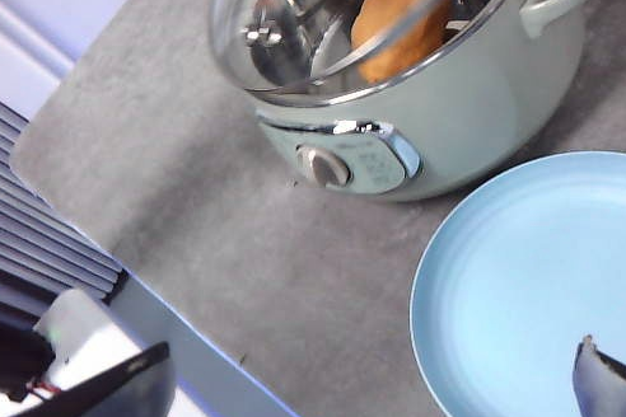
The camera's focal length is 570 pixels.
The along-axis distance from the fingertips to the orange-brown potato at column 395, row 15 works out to 31 cm.
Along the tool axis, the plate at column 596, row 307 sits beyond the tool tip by 20 cm.
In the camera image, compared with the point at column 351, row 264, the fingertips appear lower.
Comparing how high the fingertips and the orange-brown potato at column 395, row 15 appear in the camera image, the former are lower.
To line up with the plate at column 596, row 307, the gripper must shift right.
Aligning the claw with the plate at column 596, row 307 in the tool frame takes 13 cm to the right and 9 cm down.
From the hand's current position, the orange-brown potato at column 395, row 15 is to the right.
